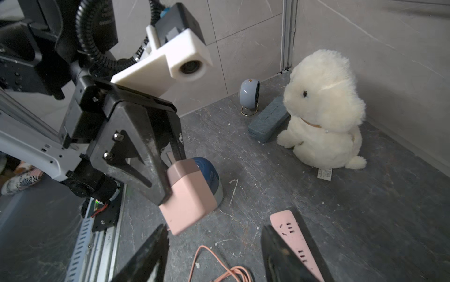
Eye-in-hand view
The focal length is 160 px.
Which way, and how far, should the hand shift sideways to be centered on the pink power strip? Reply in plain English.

12.8 cm to the right.

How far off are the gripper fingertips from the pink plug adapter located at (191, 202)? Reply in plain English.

roughly 3.0 cm

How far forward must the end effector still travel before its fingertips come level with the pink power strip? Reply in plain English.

About 14.6 cm along the axis.

